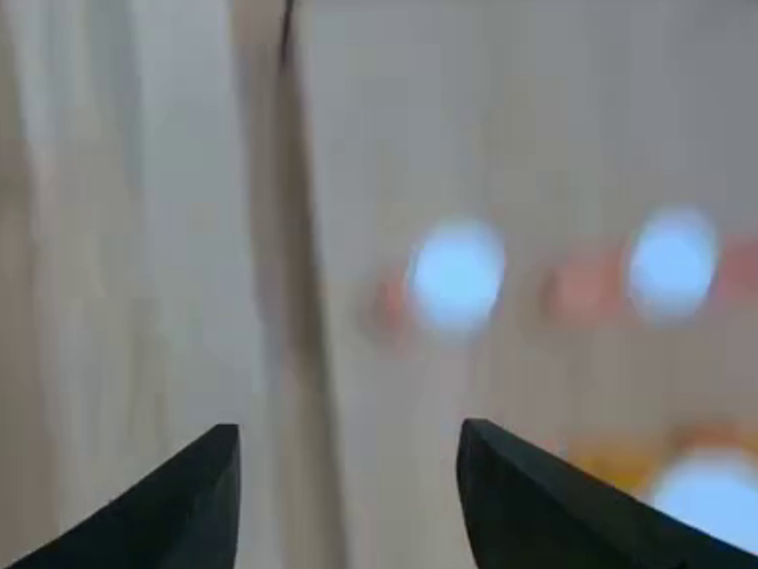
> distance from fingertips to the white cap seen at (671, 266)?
0.140 meters.
